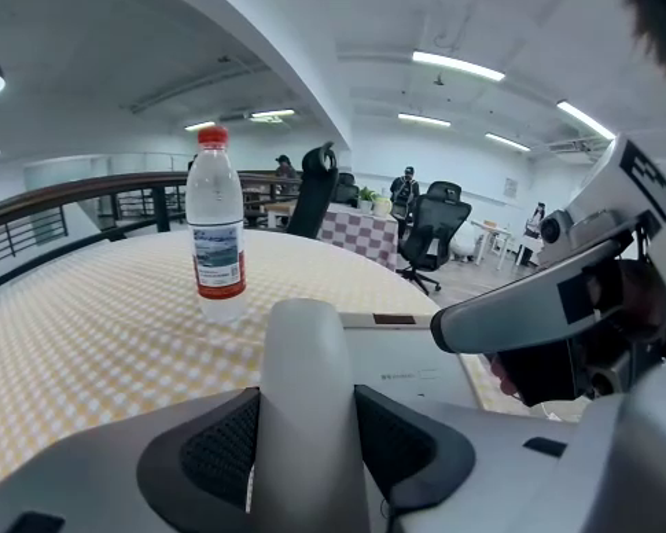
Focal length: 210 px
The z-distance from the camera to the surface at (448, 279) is 2.899 m.
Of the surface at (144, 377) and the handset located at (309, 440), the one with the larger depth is the surface at (144, 377).
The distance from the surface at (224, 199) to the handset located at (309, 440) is 0.213 m.
